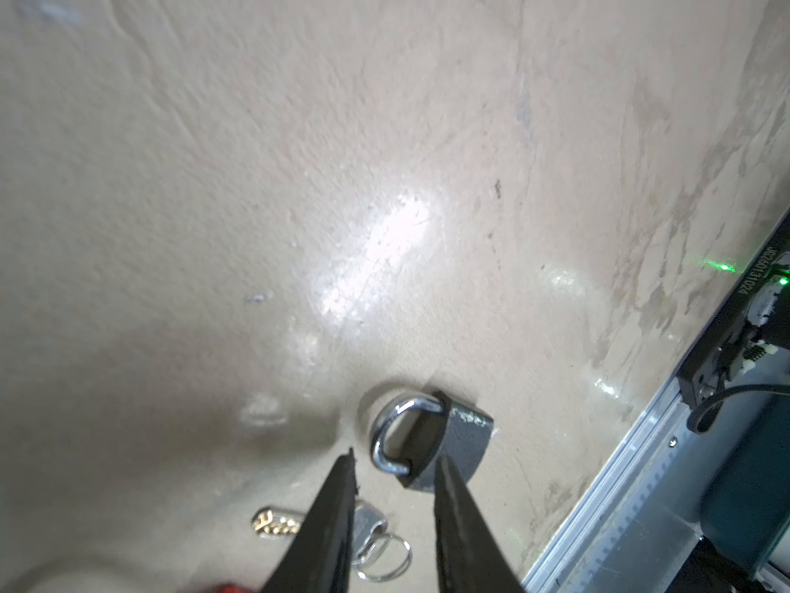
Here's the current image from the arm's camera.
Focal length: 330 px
In the wrist camera's image, what's the vertical gap between the key @ (370, 522) and the gripper's pointing direction?
down by 4.0cm

left or right of the jaws: the dark padlock @ (458, 441)
right

Sideways distance, fingertips to the key @ (370, 522)?
left by 0.9cm

So how far away from us is the key @ (370, 522) in this picture?
approx. 12.2cm

